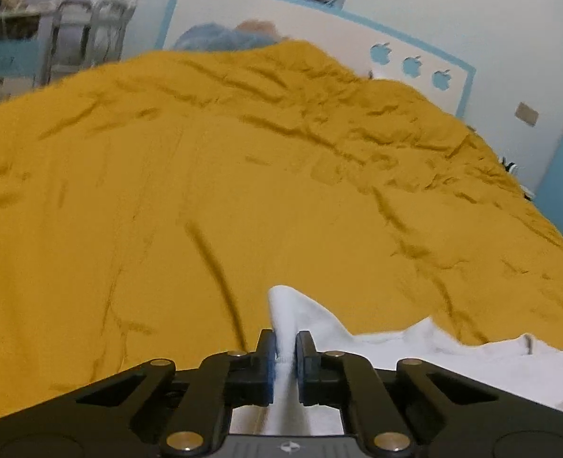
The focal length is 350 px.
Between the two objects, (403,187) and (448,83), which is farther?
(448,83)

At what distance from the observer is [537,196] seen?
1823 millimetres

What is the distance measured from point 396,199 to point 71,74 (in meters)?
1.50

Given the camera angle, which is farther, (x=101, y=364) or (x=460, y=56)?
(x=460, y=56)

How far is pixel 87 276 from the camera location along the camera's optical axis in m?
0.26

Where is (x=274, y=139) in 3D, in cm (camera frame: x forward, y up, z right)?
(74.7, 19.5, -1.6)

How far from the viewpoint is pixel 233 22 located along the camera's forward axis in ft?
5.01

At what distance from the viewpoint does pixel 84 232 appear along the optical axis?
1.010 ft

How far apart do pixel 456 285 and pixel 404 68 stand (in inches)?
59.55

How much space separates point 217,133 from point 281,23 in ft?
3.87

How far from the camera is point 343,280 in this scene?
1.205ft

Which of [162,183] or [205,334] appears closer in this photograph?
[205,334]

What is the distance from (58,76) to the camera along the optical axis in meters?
1.29

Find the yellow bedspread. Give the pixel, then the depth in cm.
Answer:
(146, 223), 35.6 cm

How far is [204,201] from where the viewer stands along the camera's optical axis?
1.396ft

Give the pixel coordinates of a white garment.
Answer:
(500,379)

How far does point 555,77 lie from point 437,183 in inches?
64.81

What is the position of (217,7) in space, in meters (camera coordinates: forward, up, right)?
(1.489, 1.114, -0.322)

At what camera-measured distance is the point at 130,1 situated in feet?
4.83
